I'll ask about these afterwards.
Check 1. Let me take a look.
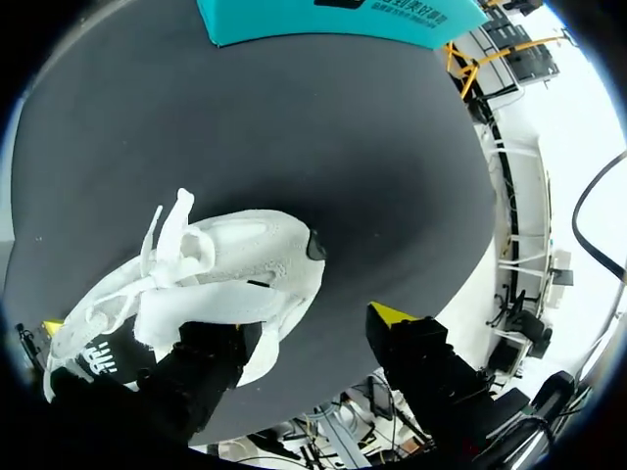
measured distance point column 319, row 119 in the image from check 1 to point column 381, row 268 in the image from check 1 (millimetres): 157
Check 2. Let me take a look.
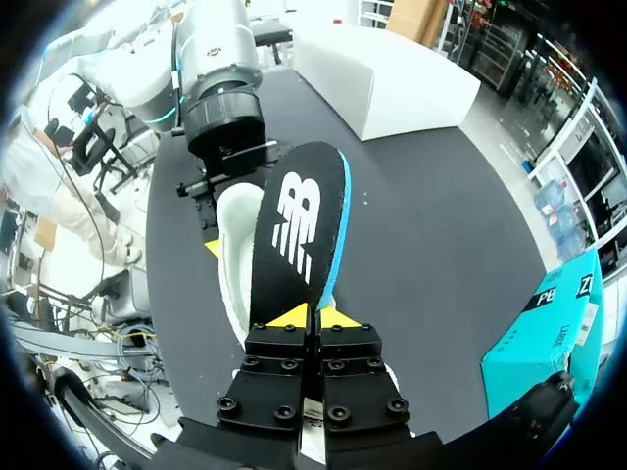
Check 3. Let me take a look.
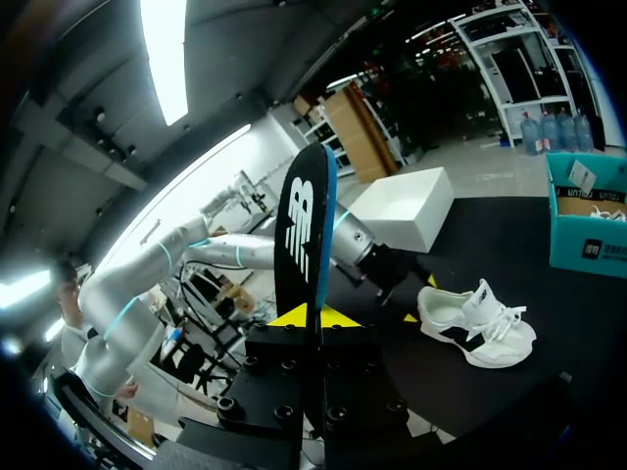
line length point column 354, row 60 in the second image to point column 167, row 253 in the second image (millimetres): 402
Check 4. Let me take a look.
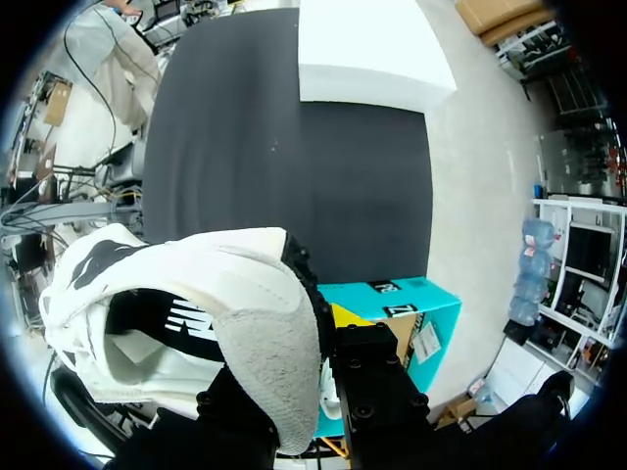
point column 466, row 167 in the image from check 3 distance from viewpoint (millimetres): 2079
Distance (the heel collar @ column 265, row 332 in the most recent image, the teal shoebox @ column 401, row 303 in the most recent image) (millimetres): 325
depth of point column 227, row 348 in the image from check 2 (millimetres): 202
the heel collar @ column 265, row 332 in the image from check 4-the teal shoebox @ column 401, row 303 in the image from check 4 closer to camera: heel collar
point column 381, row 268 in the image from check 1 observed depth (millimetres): 203
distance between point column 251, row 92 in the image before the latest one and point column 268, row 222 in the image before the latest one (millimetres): 4079
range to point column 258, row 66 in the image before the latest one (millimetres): 3208
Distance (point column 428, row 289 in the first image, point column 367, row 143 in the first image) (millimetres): 195
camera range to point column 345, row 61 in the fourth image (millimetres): 250
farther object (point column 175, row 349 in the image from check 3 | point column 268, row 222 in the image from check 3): point column 268, row 222 in the image from check 3
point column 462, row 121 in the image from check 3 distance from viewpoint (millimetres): 2986
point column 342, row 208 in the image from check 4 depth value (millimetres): 422
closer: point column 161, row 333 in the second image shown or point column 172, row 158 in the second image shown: point column 161, row 333 in the second image shown
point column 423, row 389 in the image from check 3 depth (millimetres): 286
